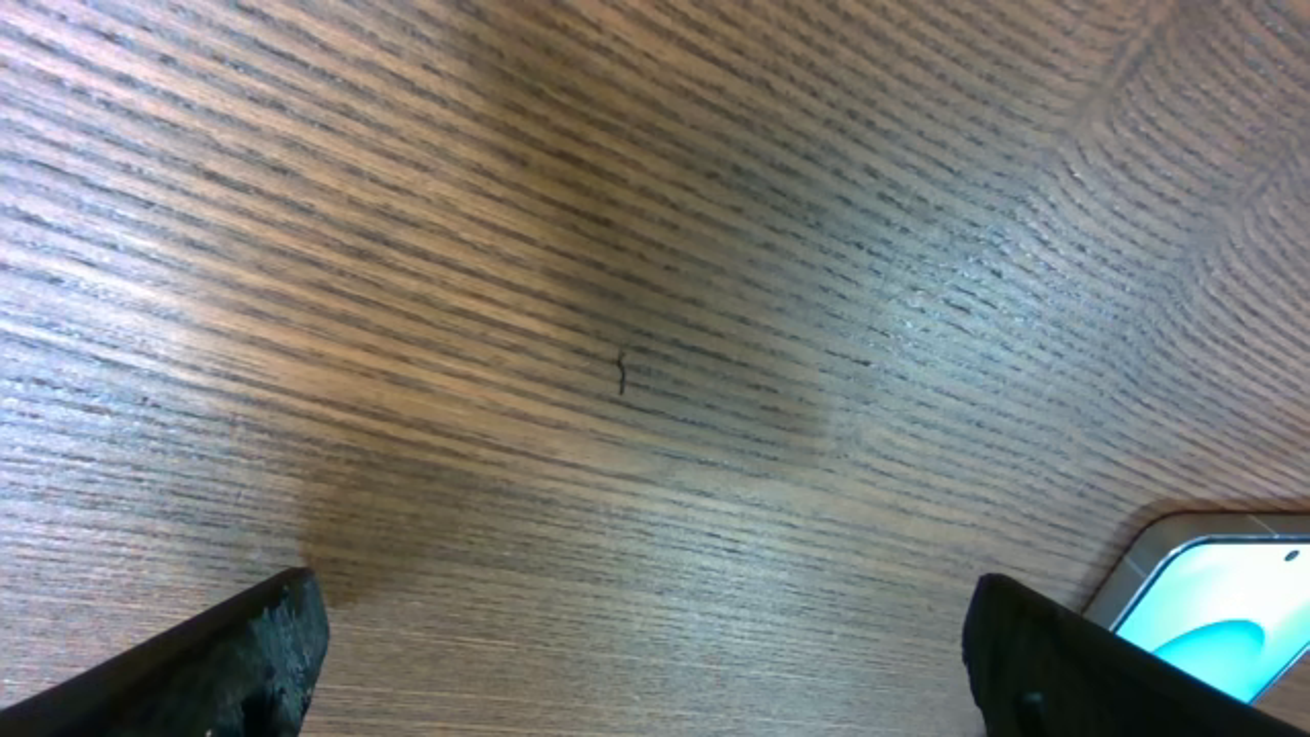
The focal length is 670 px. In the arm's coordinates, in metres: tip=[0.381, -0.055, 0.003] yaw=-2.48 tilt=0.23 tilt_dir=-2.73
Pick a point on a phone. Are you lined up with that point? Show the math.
Phone: pixel (1202, 596)
Where the gripper would land: (630, 534)
Error right in the picture ≈ 0.126 m
Error up in the picture ≈ -0.037 m
Picture right, in the arm's axes = (cos(yaw), sin(yaw)) = (cos(-2.48), sin(-2.48)) = (-0.789, -0.614)
Picture up, in the arm's axes = (-sin(yaw), cos(yaw)) = (0.614, -0.789)
Move = error right × picture right + error up × picture up = 0.126 × (-0.789, -0.614) + (-0.037) × (0.614, -0.789) = (-0.122, -0.048) m
New position = tip + move = (0.381, -0.055) + (-0.122, -0.048) = (0.259, -0.103) m
Distance to move = √((-0.122)² + (-0.048)²) = 0.131 m
Lined up (within 0.02 m)? 0.131 ≥ 0.02, so no
